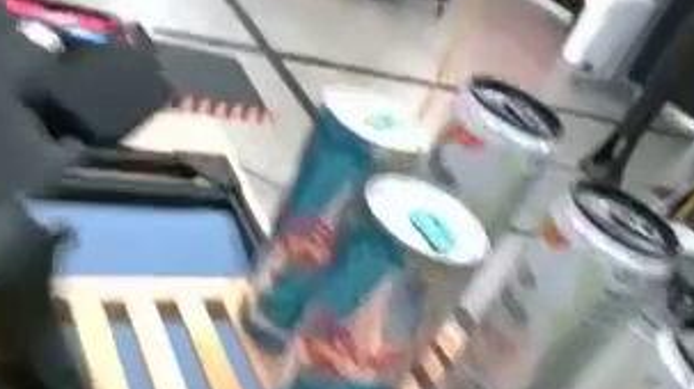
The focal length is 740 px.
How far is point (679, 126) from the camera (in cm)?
478.5
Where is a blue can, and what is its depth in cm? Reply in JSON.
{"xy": [411, 250], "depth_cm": 28.2}
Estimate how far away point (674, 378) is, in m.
0.26
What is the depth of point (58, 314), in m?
0.20
